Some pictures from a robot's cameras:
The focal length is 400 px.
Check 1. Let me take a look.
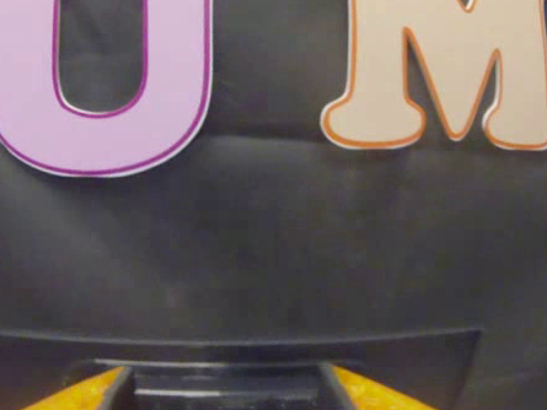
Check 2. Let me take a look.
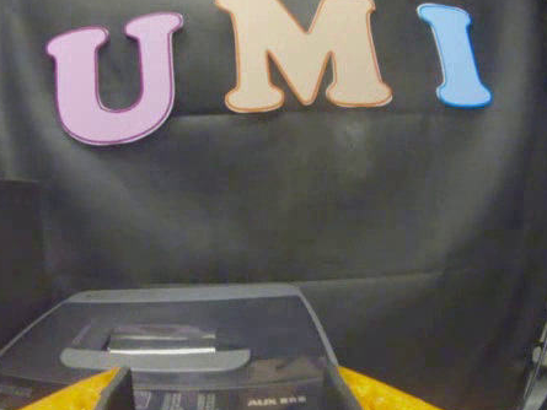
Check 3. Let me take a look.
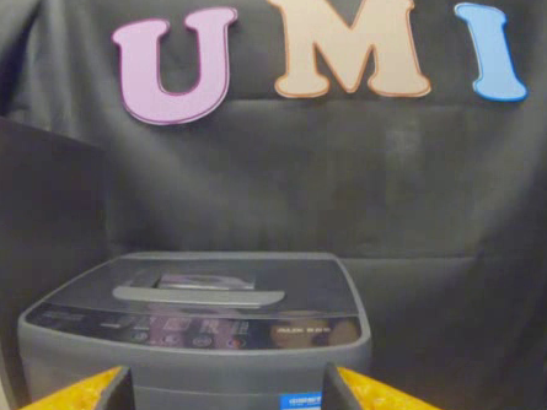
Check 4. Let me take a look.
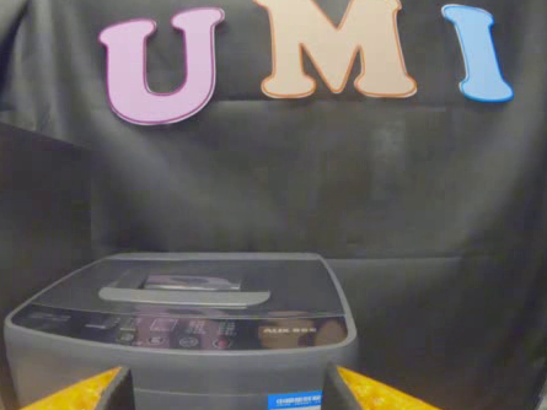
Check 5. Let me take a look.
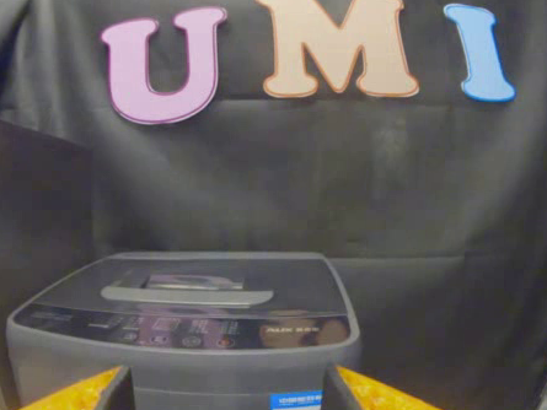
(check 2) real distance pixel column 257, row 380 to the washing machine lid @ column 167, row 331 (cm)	14
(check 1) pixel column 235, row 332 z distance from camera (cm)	39
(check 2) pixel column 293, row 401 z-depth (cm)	30
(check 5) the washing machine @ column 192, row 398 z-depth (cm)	31
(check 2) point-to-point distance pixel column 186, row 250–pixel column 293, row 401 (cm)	46
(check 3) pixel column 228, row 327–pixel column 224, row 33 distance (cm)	70
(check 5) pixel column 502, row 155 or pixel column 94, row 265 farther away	pixel column 502, row 155
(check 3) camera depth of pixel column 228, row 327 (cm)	36
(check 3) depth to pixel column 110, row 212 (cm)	82
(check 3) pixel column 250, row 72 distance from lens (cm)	79
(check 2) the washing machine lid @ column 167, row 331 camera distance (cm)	43
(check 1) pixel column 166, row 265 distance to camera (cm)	37
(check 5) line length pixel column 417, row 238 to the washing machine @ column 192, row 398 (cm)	61
